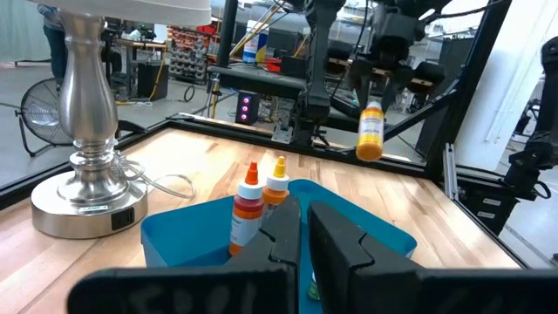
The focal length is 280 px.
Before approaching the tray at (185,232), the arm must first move twelve centimetres to the left and fourteen centimetres down.
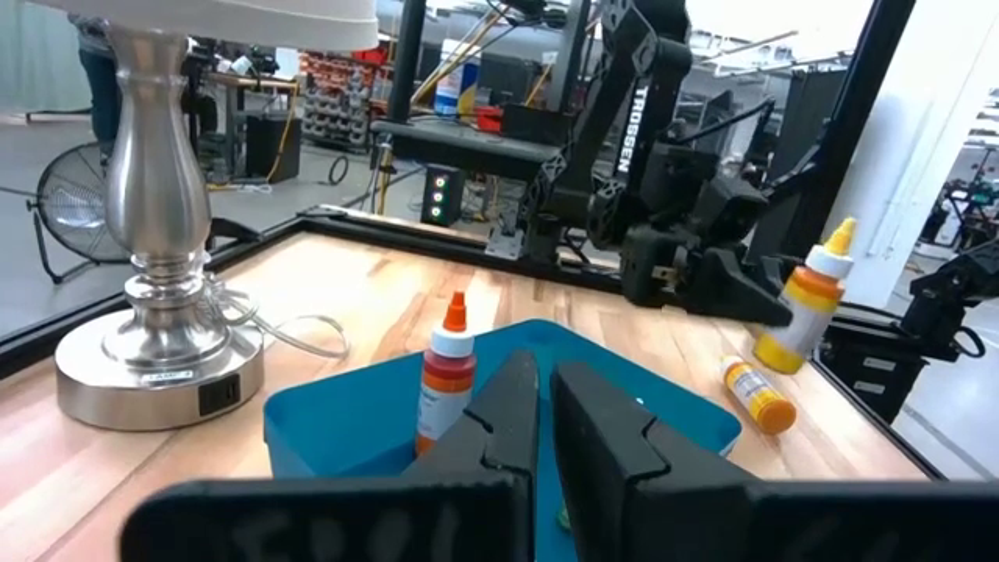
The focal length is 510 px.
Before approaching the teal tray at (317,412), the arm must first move thirteen centimetres to the left and thirteen centimetres down.
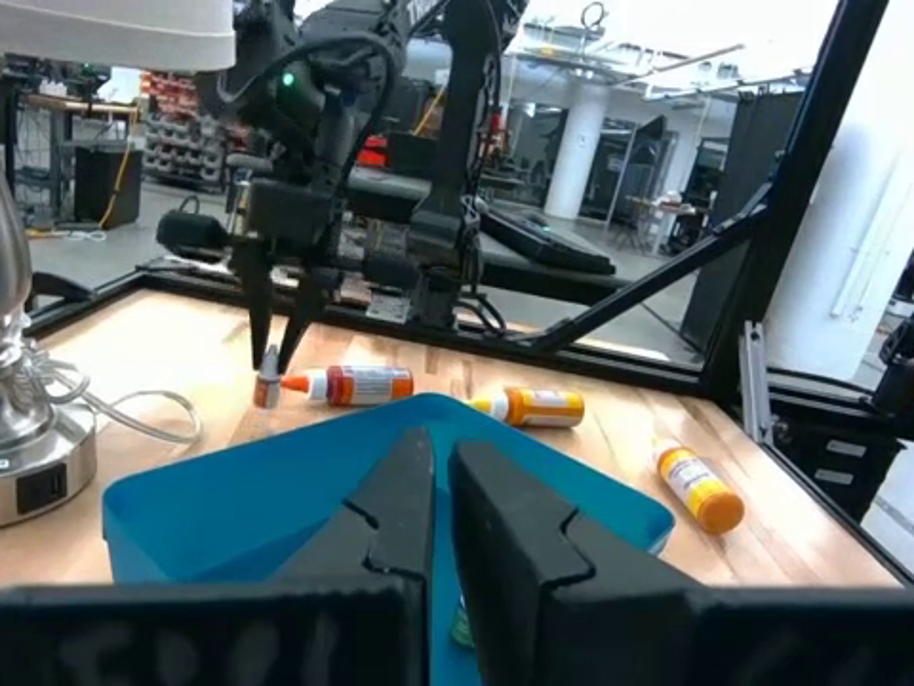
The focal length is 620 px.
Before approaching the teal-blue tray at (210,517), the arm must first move eleven centimetres to the left and fourteen centimetres down.
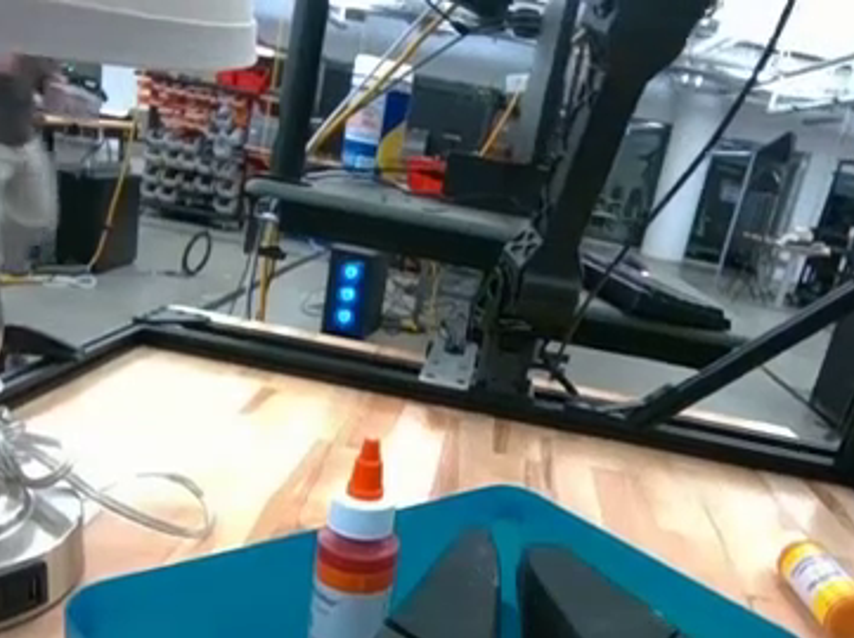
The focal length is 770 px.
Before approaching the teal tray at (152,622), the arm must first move thirteen centimetres to the left and thirteen centimetres down.
